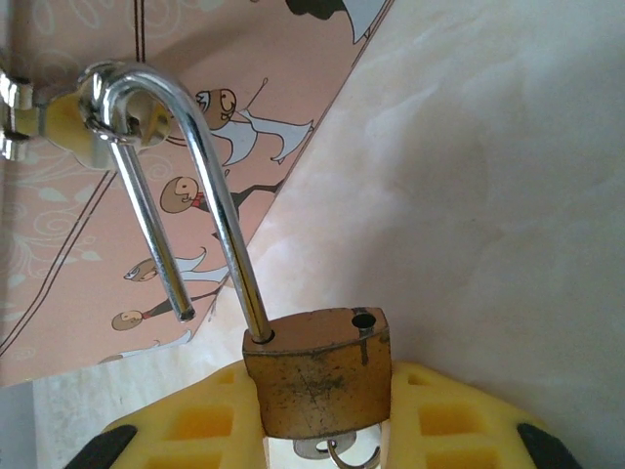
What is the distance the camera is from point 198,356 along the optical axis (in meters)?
0.169

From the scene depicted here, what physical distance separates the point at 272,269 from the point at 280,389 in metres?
0.056

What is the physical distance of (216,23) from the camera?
7.6cm

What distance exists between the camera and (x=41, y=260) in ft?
0.323

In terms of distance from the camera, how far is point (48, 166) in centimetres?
8.3

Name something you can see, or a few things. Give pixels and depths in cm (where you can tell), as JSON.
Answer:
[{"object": "pink tin", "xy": [146, 59], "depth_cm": 7.4}, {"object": "padlock", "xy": [317, 371], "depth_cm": 7.5}, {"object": "grey key", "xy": [344, 446]}]

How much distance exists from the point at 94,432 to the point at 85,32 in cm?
33.2

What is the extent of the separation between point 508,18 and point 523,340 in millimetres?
61

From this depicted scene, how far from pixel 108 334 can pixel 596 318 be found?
14.0cm

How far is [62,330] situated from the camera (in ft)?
0.395

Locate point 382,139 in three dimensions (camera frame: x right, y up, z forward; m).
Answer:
(0.017, 0.024, 0.094)

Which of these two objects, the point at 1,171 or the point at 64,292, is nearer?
the point at 1,171

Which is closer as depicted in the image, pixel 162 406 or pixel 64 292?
pixel 162 406

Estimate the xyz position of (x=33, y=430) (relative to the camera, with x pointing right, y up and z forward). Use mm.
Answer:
(-399, -274, 544)

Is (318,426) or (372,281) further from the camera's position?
(372,281)

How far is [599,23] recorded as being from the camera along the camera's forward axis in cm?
6.2

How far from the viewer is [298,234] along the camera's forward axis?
118 mm

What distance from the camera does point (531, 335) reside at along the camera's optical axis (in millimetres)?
72
